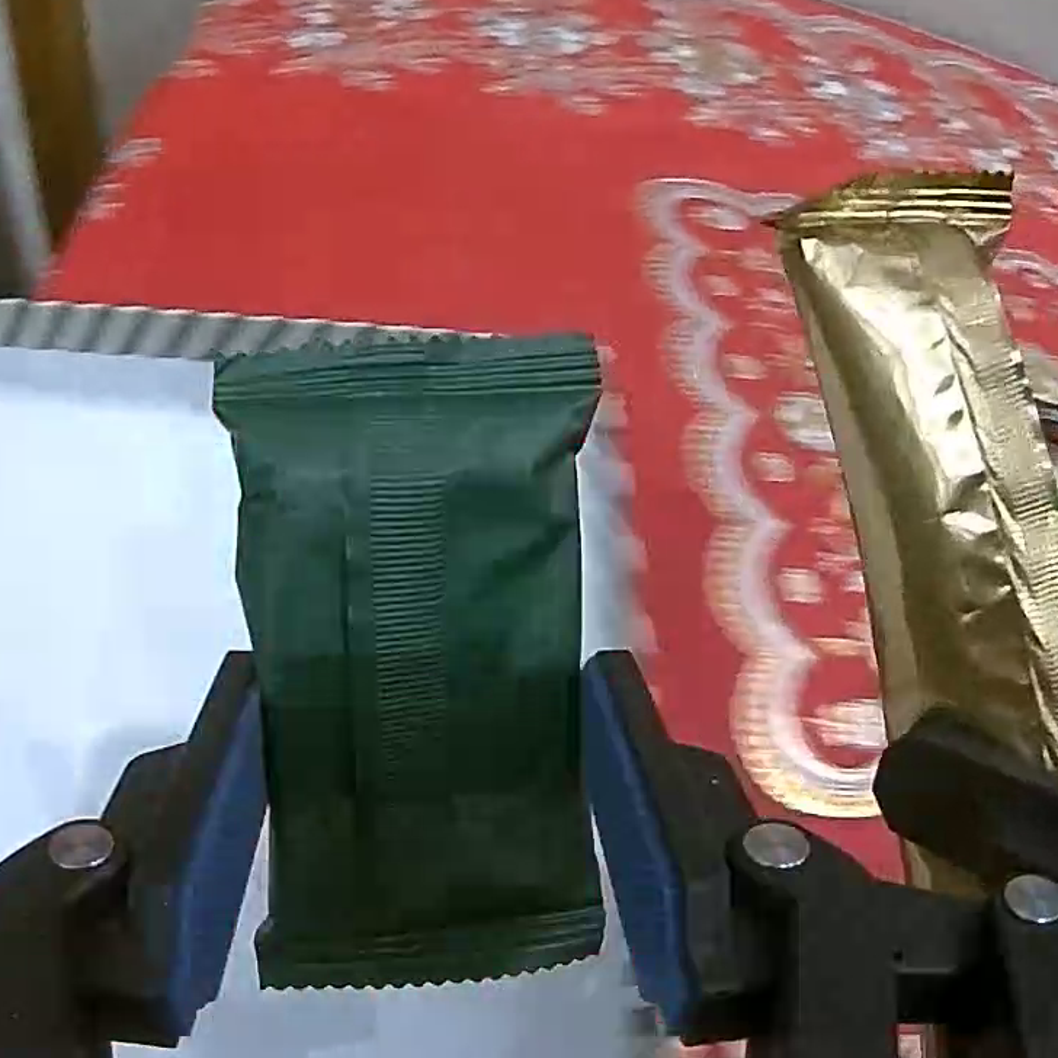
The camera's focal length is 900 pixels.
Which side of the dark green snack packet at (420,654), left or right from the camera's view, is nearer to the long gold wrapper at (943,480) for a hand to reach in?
right
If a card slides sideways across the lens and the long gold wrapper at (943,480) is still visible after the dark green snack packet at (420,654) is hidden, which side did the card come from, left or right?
left
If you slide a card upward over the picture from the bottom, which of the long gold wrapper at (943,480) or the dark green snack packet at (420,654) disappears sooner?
the dark green snack packet
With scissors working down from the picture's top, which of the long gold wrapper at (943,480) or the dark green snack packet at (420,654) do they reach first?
the long gold wrapper
